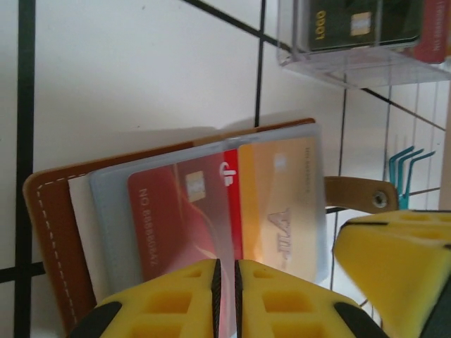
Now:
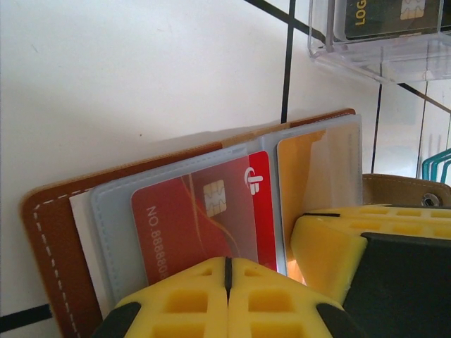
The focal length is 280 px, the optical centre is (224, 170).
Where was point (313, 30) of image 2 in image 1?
[281, 43]
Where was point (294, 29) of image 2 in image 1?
[265, 42]
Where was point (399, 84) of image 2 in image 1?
[362, 89]
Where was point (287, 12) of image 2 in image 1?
[258, 29]
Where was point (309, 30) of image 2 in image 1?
[277, 43]
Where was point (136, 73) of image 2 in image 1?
[133, 80]
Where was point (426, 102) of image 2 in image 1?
[390, 105]
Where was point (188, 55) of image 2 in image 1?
[175, 65]
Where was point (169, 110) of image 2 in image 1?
[160, 109]
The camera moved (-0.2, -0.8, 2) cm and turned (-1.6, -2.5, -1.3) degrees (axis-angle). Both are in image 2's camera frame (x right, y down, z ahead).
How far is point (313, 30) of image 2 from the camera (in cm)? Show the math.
Same point in image 1: (281, 43)
Lens distortion: small
Without the rotation = (281, 43) rotated by (1.6, 2.5, 1.3) degrees = (298, 34)
Parallax in x = 298 - 313 = -15 px
Pixels from centre = 298 - 224 = 74 px
Depth = (focal length * move right - pixels from centre * move ahead) / parallax = (280 * (-0.2) - 74 * 2) / (-15) = (-56 - 148) / (-15) = -204 / (-15) = 13.6 cm
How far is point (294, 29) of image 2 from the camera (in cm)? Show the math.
Same point in image 1: (265, 42)
Lens distortion: small
Without the rotation = (265, 42) rotated by (1.6, 2.5, 1.3) degrees = (281, 33)
Parallax in x = 281 - 294 = -13 px
Pixels from centre = 281 - 224 = 57 px
Depth = (focal length * move right - pixels from centre * move ahead) / parallax = (280 * (-0.2) - 57 * 2) / (-13) = (-56 - 114) / (-13) = -170 / (-13) = 13.1 cm
